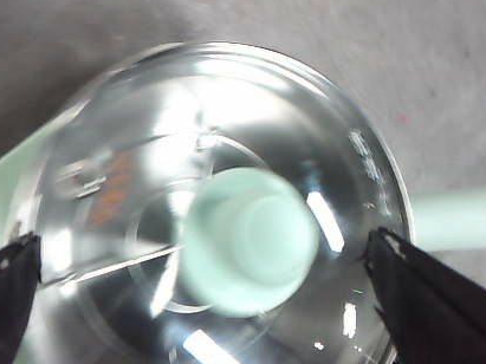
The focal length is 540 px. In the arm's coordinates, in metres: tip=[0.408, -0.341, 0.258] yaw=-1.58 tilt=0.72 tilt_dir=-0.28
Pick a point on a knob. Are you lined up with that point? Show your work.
Knob: at (247, 240)
Going straight down, the gripper lands at: (124, 283)
Offset right in the picture ≈ 0.021 m
Offset up in the picture ≈ 0.006 m
Picture right, in the arm's axes = (cos(yaw), sin(yaw)) = (cos(-1.58), sin(-1.58)) = (-0.009, -1.000)
Picture up, in the arm's axes = (-sin(yaw), cos(yaw)) = (1.000, -0.009)
Move = offset right * picture right + offset up * picture up = 0.021 * (-0.009, -1.000) + 0.006 * (1.000, -0.009) = (0.006, -0.021) m
New position = tip + move = (0.408, -0.341) + (0.006, -0.021) = (0.414, -0.362) m
Distance to move = sqrt(0.006^2 + (-0.021)^2) = 0.022 m
Lined up (within 0.02 m)? 0.022 >= 0.02, so no
